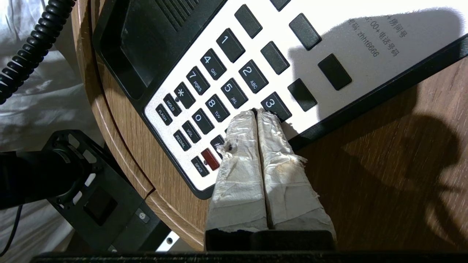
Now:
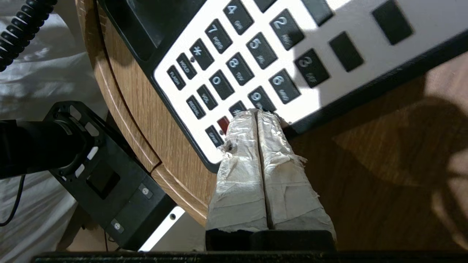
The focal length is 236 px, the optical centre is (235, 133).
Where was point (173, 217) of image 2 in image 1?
[170, 241]
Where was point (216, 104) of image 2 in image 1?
[199, 138]
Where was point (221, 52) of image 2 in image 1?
[200, 94]
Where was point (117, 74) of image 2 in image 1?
[112, 108]
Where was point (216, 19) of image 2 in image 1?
[195, 67]
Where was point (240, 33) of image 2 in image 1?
[215, 79]
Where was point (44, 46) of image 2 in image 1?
[45, 80]
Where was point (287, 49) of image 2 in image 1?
[254, 92]
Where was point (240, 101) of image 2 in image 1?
[219, 135]
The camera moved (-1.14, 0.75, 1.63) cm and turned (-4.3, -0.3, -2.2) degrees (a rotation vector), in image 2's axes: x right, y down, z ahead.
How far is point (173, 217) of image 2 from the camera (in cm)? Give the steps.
Same point in image 1: (170, 241)
Lens distortion: small
With the camera's turn undone = (170, 241) rotated by (4.3, 0.3, 2.2) degrees = (170, 218)
Parallax in x = 170 - 173 = -3 px, too small to triangulate
Depth by eye: about 39.9 cm
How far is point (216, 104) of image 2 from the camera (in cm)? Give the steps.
Same point in image 1: (199, 138)
Lens distortion: small
With the camera's turn undone = (199, 138) rotated by (4.3, 0.3, 2.2) degrees = (200, 119)
Parallax in x = 200 - 216 = -16 px
Pixels from centre = 200 - 235 = -35 px
Depth = (focal length * move right - pixels from centre * move ahead) / parallax = (236 * (-1.14) - (-35) * 1.63) / (-16) = (-269.04 - (-57.05)) / (-16) = -211.99 / (-16) = 13.2 cm
